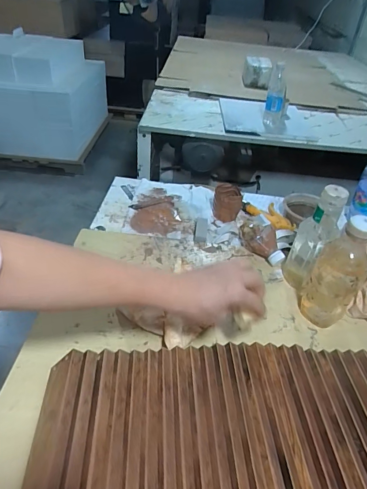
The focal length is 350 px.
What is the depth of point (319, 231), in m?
0.597
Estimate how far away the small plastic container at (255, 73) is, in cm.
170.4
